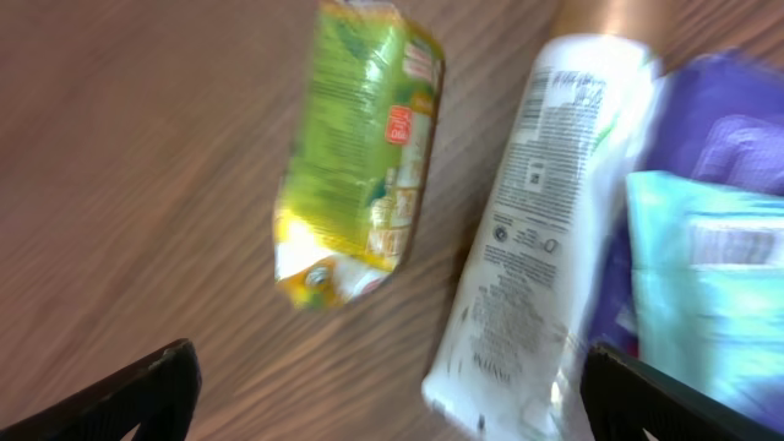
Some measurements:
Question: What lateral correction lines the TCP up with the packet seen at (347, 207) (mm)?
Answer: 19 millimetres to the left.

Question: Along the gripper's pointing direction, how far is the fingertip plane from the packet seen at (347, 207) (mm)?
Answer: 93 millimetres forward.

